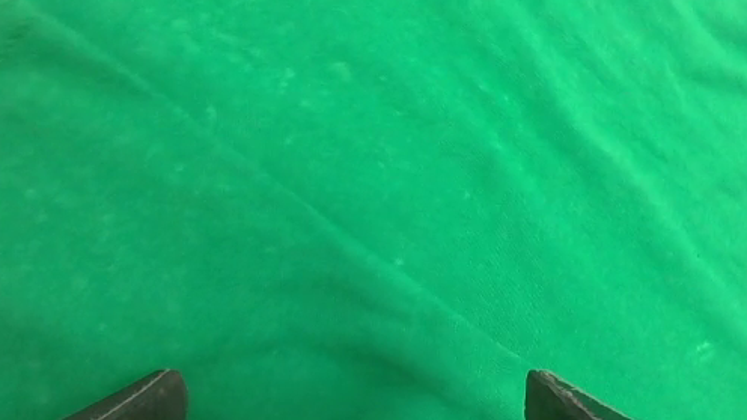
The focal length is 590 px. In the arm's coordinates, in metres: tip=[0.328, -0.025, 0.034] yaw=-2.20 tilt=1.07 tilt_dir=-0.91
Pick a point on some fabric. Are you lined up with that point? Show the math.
Fabric: at (347, 172)
Spot straight below the gripper: (324, 386)
Error right in the image ~ 0.006 m
Error up in the image ~ 0.064 m
Image right, in the arm's axes = (cos(yaw), sin(yaw)) = (cos(-2.20), sin(-2.20)) = (-0.589, -0.808)
Image up, in the arm's axes = (-sin(yaw), cos(yaw)) = (0.808, -0.589)
Move = error right * image right + error up * image up = 0.006 * (-0.589, -0.808) + 0.064 * (0.808, -0.589) = (0.048, -0.043) m
New position = tip + move = (0.328, -0.025) + (0.048, -0.043) = (0.376, -0.068) m
Length of the move = sqrt(0.048**2 + (-0.043)**2) = 0.064 m
Lined up (within 0.02 m)? 0.064 >= 0.02, so no
